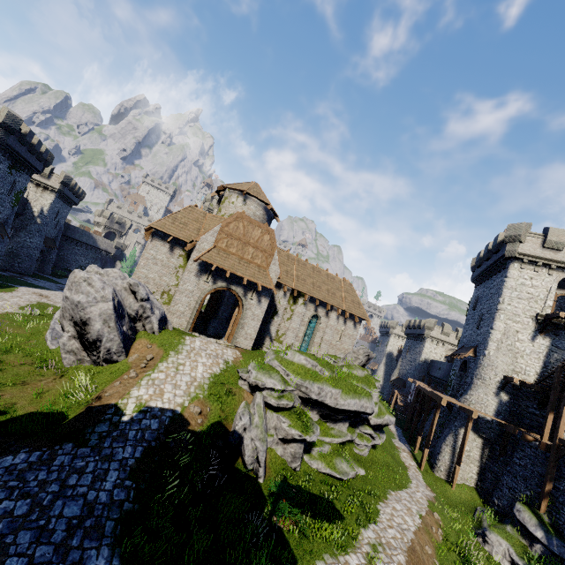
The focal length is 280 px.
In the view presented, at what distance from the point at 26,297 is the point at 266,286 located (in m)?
25.9

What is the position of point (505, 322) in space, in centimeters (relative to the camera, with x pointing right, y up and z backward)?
(1953, -352, -2475)

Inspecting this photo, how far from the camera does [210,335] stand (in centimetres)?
2728

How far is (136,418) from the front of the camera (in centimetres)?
1076

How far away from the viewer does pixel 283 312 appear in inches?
1001

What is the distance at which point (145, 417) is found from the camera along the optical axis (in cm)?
1091

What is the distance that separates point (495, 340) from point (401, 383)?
3169 centimetres

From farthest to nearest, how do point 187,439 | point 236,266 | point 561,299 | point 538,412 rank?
point 561,299 > point 538,412 > point 236,266 > point 187,439

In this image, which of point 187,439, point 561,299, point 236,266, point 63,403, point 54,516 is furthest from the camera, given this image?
point 561,299

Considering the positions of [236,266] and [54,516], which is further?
[236,266]

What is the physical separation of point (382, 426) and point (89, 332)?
21735 mm

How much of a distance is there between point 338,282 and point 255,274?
1170 centimetres

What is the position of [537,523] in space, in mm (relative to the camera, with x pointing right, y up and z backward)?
(14024, -13294, -15555)

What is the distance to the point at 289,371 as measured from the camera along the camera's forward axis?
1641cm

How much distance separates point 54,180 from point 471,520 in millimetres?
64337

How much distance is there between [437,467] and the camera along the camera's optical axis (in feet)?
75.2

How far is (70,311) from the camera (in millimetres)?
14547

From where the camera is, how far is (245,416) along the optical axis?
12703mm

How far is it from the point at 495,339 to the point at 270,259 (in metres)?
20.9

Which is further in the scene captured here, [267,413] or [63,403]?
[267,413]

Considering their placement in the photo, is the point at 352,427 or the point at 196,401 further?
the point at 352,427

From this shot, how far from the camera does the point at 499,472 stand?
20656 mm

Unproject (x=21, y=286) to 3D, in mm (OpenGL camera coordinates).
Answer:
(-31310, -477, -33906)
